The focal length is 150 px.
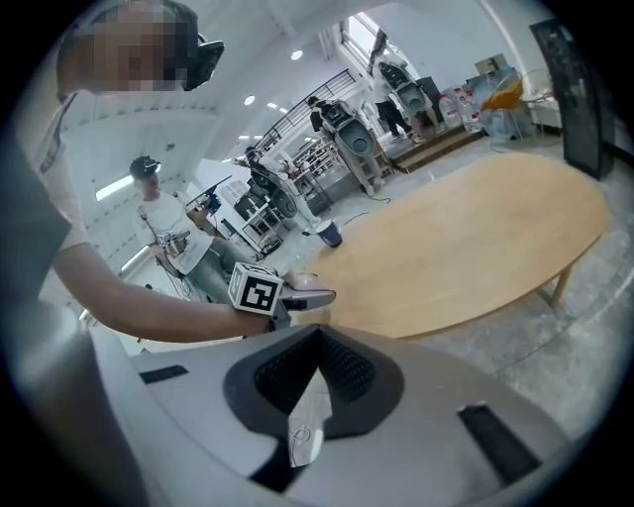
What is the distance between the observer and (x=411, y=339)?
0.22m

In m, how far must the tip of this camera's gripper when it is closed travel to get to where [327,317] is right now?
0.29

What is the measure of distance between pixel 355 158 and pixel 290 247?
169.7 centimetres

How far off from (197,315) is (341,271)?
386 mm

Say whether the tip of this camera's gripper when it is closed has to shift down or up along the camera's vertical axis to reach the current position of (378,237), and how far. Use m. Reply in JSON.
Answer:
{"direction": "up", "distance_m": 0.081}

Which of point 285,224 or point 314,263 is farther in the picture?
point 285,224

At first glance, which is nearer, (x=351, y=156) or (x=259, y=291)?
(x=259, y=291)

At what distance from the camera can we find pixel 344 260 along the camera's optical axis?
0.49 m

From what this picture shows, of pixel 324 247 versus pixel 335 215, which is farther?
pixel 335 215

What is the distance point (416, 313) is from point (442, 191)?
428mm

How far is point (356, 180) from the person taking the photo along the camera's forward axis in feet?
8.39

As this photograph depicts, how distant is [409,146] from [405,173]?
68.9 centimetres

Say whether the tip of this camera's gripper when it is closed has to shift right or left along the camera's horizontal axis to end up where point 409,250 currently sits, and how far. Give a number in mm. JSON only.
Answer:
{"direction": "right", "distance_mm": 240}

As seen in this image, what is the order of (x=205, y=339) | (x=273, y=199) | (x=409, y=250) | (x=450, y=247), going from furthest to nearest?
(x=273, y=199)
(x=409, y=250)
(x=450, y=247)
(x=205, y=339)

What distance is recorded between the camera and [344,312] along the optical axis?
344mm

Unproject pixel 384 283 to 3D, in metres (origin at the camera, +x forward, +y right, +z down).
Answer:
(0.332, 0.156, 0.090)

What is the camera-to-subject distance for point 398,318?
0.25 meters

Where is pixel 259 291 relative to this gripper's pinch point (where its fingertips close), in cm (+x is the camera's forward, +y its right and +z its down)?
(12.1, -8.9, 2.1)

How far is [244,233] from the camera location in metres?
3.44

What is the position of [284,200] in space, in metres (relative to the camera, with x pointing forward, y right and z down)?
(2.152, -0.502, -0.673)

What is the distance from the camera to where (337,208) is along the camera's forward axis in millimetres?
2468

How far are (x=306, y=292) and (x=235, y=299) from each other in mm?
127

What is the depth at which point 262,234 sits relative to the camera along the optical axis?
148.36 inches

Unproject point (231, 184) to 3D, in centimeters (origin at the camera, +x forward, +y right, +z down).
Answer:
(444.3, -293.9, -205.9)

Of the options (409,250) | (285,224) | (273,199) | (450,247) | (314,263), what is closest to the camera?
(450,247)

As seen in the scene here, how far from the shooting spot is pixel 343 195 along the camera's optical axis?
276.5 cm

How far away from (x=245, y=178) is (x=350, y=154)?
472.1 cm
